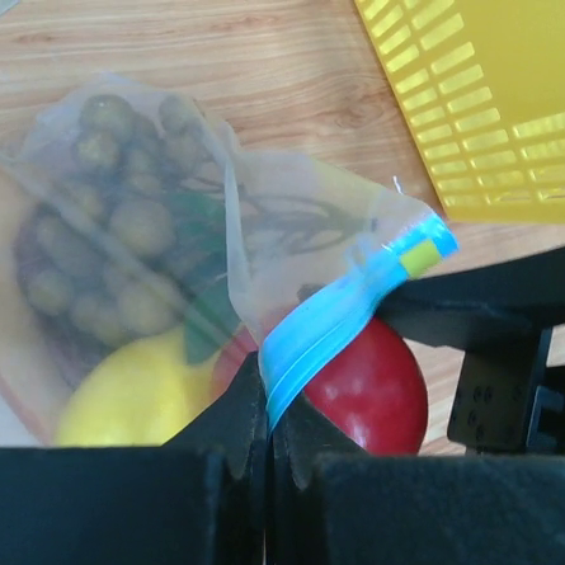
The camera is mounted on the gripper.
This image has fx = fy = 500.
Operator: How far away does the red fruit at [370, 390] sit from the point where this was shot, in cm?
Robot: Around 16.5 cm
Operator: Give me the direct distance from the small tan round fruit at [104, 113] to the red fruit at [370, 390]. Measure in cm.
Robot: Around 27.4 cm
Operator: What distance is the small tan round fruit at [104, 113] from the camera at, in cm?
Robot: Around 33.3 cm
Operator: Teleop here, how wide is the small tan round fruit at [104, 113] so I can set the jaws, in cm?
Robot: Around 3.6 cm
